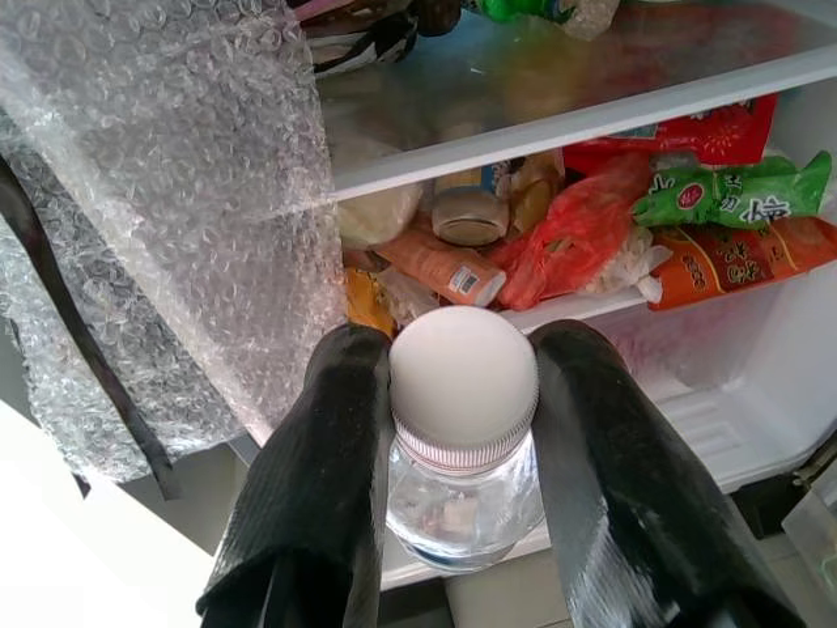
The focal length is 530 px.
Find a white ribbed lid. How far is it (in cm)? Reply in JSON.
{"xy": [463, 366], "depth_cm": 9.1}
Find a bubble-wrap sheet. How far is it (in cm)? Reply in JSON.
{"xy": [170, 111], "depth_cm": 22.8}
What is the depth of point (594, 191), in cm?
49.8
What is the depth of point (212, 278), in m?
0.281
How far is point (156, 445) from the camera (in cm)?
31.3
